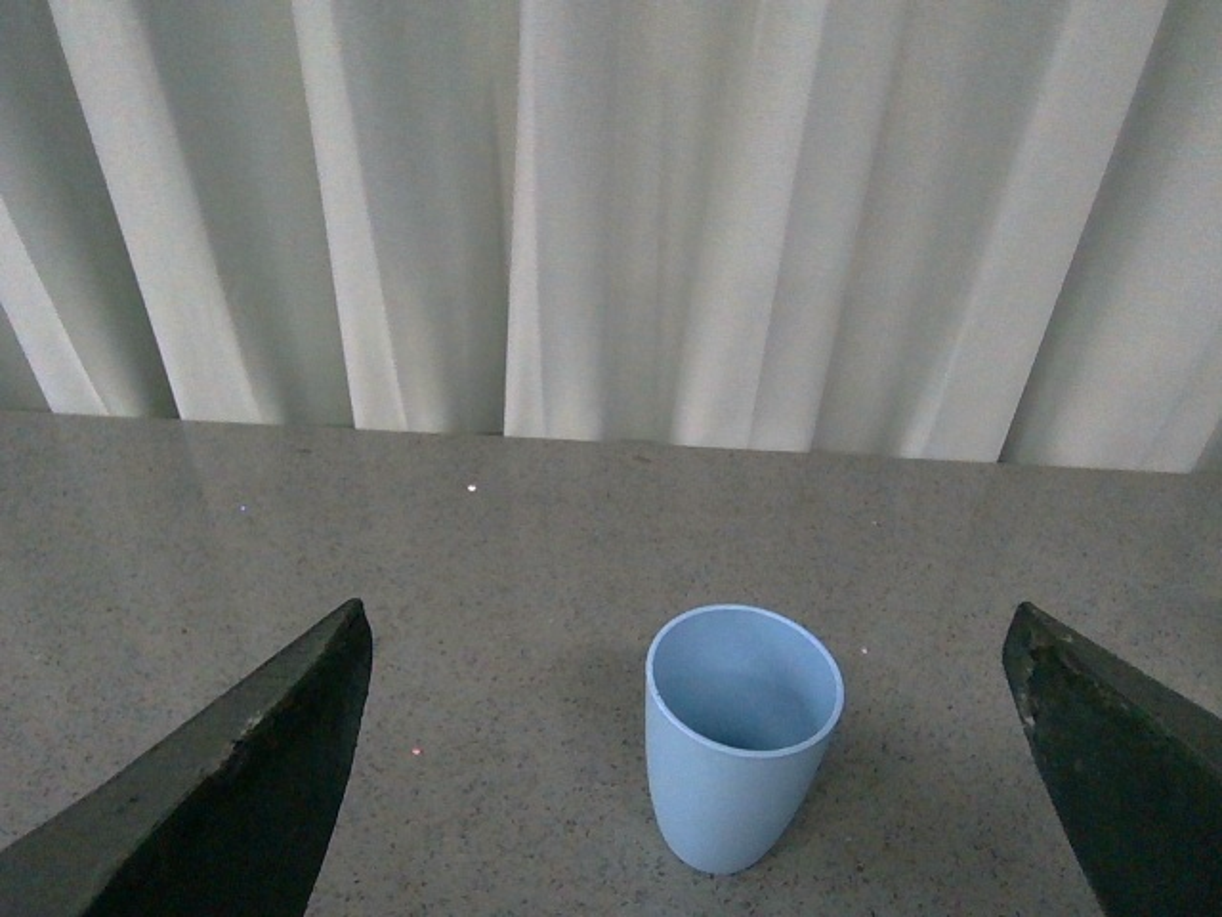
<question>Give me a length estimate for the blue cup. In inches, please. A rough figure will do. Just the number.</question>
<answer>4</answer>
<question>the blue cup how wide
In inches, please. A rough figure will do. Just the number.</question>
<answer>3</answer>
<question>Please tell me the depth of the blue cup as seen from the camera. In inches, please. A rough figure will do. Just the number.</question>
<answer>14</answer>
